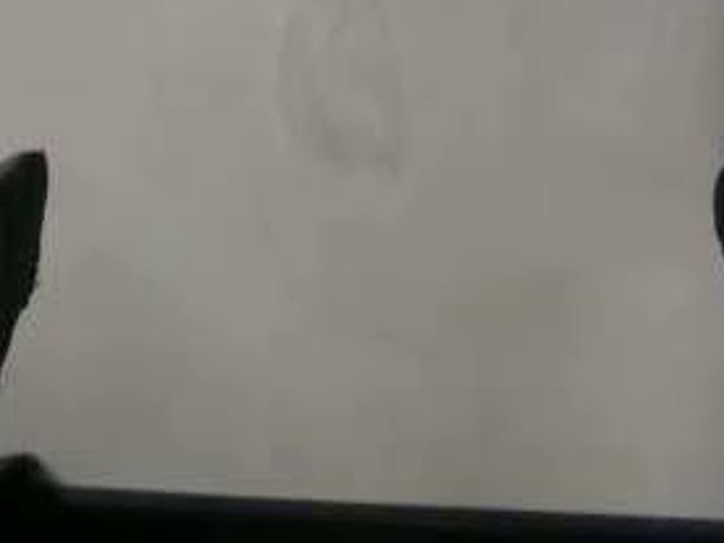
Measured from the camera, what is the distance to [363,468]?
0.543 metres

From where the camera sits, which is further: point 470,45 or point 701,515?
point 701,515

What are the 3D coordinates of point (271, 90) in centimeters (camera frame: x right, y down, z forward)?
(-4.8, -7.2, 44.2)

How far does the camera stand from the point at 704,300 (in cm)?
47.0

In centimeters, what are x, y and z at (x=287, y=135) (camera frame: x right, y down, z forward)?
(-4.0, -5.5, 45.2)

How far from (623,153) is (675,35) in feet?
0.168

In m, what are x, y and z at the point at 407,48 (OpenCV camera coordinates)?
(0.023, -0.085, 0.426)

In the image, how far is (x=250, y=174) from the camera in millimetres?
464

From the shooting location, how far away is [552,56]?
0.421 meters

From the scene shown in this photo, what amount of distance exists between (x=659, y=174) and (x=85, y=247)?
321mm

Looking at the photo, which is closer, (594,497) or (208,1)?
(208,1)

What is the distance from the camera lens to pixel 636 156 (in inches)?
17.27

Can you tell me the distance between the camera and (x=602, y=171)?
1.457ft

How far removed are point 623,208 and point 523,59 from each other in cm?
8.3

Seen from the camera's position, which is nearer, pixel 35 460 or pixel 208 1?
pixel 208 1

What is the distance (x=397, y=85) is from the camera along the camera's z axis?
43.5 centimetres

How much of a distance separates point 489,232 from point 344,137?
8.7 centimetres

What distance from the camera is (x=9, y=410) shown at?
1.830 feet

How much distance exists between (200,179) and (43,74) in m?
0.096

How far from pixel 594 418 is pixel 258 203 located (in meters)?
0.216

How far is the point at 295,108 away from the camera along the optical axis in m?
0.445
